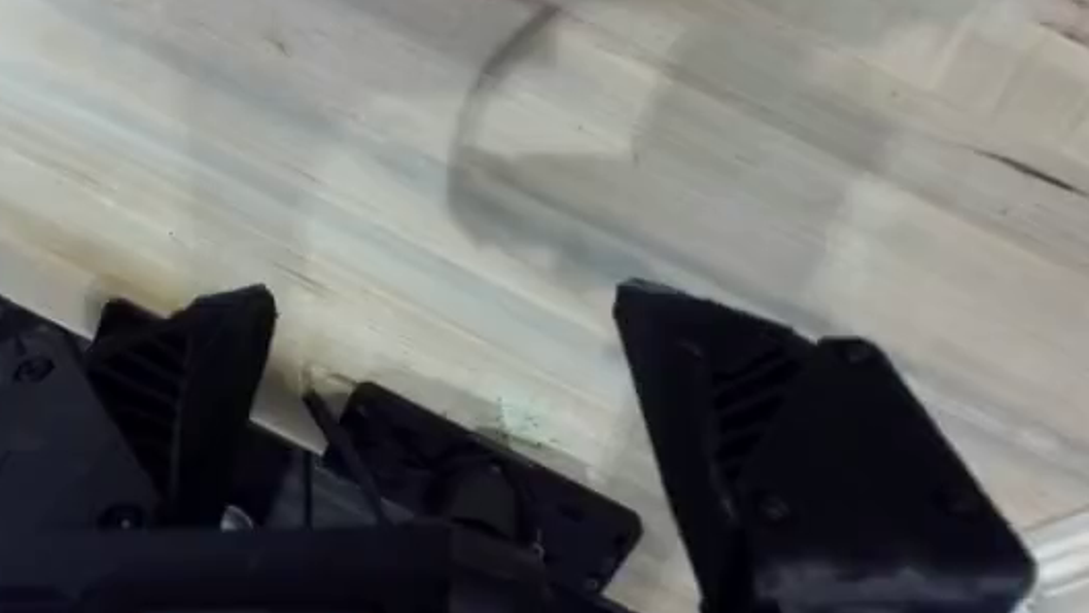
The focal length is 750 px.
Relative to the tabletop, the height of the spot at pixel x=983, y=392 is 0 cm.
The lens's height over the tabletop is 41 cm.
